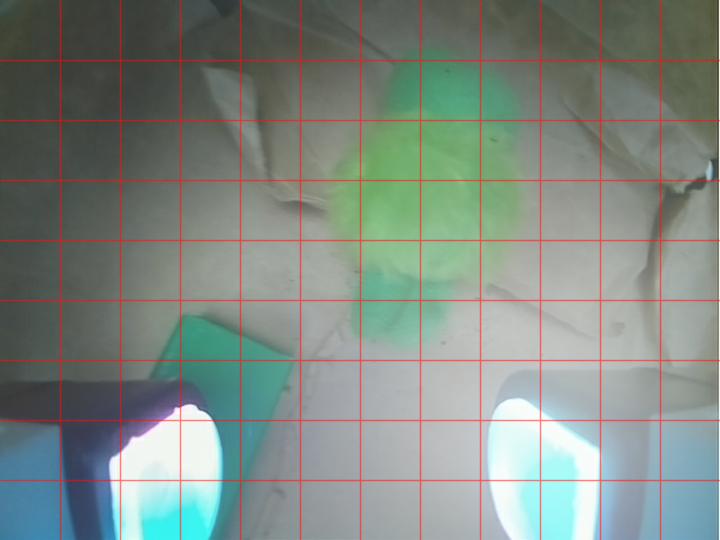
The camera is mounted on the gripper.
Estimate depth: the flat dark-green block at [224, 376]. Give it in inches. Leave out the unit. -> 3.4
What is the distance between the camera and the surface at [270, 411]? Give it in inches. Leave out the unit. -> 3.5
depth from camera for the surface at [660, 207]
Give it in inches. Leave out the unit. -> 4.7
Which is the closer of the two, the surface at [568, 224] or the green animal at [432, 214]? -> green animal at [432, 214]
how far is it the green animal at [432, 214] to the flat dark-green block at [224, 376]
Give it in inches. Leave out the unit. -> 2.4
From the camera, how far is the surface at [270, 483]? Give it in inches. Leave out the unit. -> 3.9
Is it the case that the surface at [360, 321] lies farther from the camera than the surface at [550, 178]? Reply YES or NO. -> NO.
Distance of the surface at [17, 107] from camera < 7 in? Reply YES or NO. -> YES.
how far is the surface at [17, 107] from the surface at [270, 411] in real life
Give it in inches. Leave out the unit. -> 3.7
